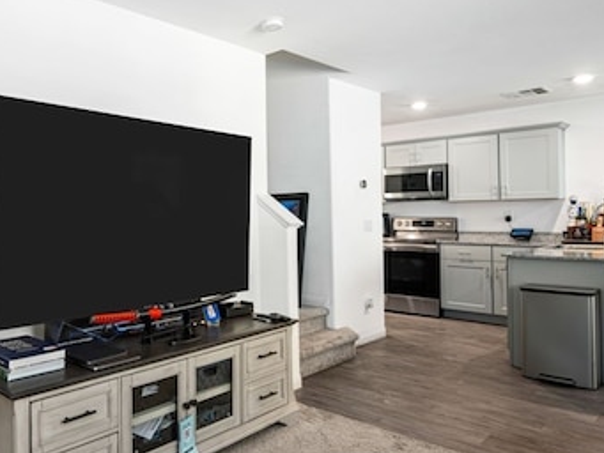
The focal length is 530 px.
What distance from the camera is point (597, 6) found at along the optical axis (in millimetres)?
3451

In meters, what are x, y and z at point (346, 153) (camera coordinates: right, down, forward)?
(0.37, -0.67, 4.92)

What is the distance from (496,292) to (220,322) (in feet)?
13.1

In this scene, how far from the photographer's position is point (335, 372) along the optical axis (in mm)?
4226

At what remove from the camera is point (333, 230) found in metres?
4.68

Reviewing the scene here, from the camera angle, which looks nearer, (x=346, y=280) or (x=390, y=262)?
(x=346, y=280)

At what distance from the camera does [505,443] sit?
3.07 metres

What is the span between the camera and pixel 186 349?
2.45 m

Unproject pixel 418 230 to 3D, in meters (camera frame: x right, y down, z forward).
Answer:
(1.44, 0.05, 7.18)

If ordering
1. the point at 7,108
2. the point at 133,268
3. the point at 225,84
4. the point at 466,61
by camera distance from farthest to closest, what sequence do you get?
the point at 466,61 → the point at 225,84 → the point at 133,268 → the point at 7,108

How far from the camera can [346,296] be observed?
486 centimetres

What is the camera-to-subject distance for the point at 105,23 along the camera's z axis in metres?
2.83

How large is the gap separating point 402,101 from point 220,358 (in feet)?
13.6

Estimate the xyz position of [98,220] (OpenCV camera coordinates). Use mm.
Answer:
(-927, -28, 2290)

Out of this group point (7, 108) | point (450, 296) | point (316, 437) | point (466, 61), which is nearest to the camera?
point (7, 108)

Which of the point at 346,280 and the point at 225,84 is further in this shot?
the point at 346,280

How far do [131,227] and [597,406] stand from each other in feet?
10.3

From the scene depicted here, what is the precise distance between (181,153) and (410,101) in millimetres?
3861

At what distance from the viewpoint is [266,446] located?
2.82 m

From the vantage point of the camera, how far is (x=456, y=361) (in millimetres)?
4628

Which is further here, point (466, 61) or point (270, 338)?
point (466, 61)

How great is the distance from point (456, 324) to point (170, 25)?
4.45 meters

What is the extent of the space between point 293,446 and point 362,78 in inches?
127
